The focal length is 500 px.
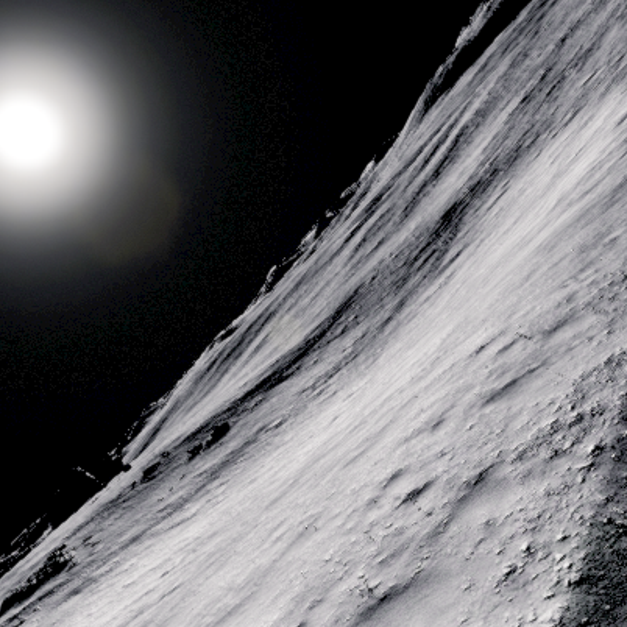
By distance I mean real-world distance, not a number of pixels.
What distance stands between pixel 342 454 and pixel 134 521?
27.1 metres

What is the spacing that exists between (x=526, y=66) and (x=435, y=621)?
7518 centimetres

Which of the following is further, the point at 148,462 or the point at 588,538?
the point at 148,462

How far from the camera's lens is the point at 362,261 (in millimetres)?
66415

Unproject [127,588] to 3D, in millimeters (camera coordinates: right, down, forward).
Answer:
(-7445, 11081, 19262)

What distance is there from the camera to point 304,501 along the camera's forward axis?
35.1 ft

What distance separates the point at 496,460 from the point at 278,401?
114 ft

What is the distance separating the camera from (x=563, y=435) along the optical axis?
17.5 ft

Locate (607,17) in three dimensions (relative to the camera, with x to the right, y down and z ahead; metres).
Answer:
(26.58, -26.09, 47.08)

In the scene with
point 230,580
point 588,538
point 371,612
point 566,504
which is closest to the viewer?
point 588,538

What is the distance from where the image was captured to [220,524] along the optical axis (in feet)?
57.8

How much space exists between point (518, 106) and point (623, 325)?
55942mm

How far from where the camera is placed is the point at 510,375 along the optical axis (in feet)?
26.6

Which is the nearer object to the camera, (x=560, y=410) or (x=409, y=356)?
(x=560, y=410)

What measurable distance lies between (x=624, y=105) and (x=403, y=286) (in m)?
19.0

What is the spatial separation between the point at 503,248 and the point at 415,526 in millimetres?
19586

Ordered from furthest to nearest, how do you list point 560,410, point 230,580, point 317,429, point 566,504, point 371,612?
point 317,429
point 230,580
point 560,410
point 371,612
point 566,504

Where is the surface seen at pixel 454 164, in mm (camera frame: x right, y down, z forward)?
(17855, -18086, 64339)

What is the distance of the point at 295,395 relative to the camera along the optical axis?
37.6m

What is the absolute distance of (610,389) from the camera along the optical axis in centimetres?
555

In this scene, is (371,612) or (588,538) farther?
(371,612)

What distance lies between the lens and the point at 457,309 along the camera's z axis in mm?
19455

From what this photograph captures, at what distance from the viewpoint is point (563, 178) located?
23695 mm
